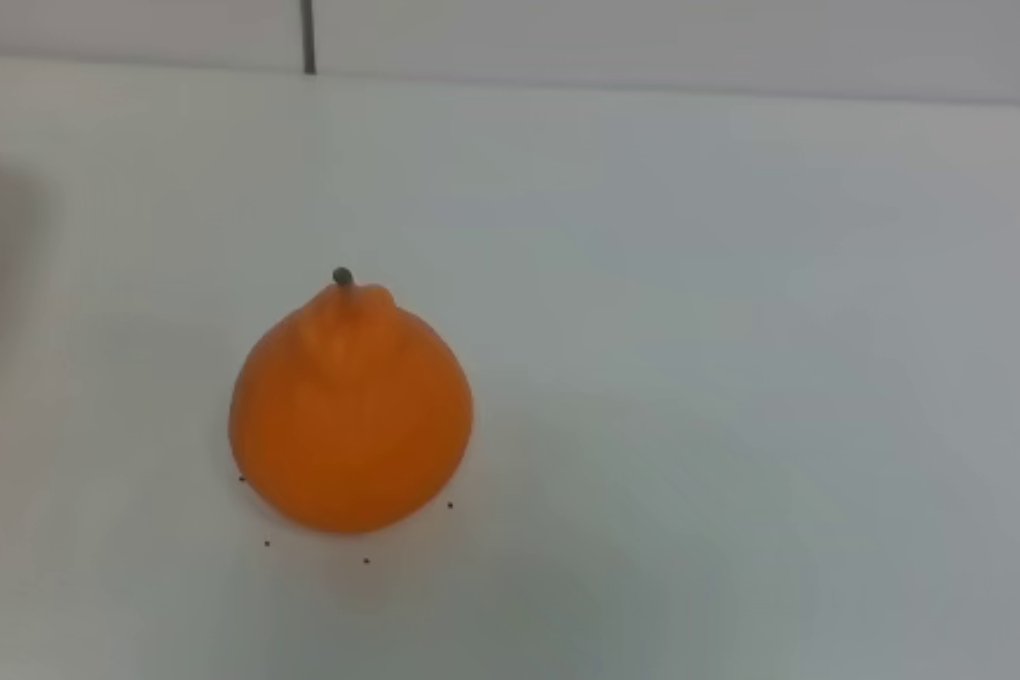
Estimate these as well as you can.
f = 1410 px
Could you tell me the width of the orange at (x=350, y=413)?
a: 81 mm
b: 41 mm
a
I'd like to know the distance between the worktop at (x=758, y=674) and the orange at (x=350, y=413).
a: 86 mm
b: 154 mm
b
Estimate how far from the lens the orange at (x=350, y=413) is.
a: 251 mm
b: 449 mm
b
